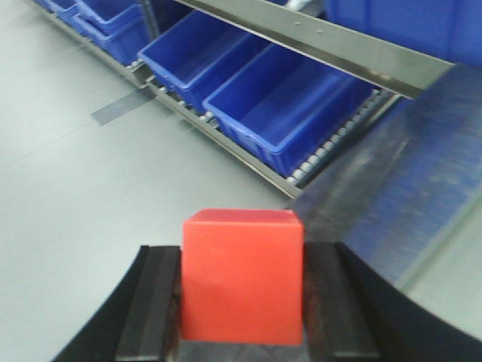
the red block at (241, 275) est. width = 3.4 cm
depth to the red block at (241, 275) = 10.6 cm
